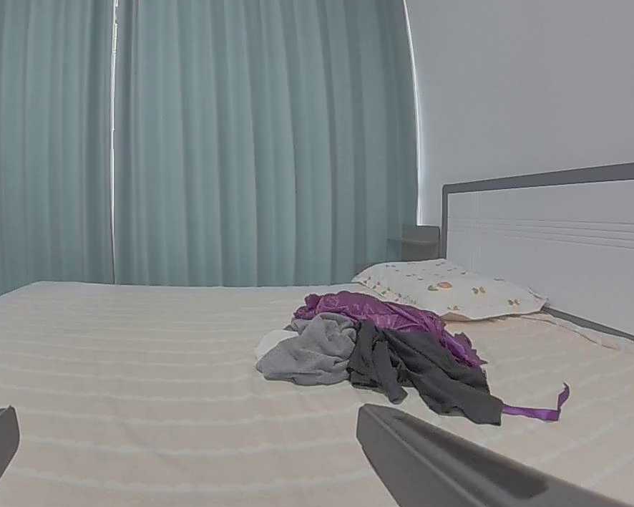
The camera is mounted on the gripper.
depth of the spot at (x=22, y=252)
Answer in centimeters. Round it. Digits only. 162
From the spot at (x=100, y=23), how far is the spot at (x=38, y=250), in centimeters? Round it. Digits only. 137
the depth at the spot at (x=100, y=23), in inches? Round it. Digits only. 63
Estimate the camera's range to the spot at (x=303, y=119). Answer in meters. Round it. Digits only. 1.93
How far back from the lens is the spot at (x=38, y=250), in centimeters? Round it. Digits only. 164
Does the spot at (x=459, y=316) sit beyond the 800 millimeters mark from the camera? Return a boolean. true
